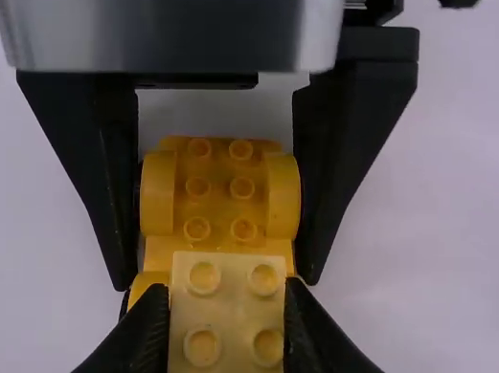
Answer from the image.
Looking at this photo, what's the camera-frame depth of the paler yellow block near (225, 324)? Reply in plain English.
Roughly 8.9 centimetres from the viewpoint.
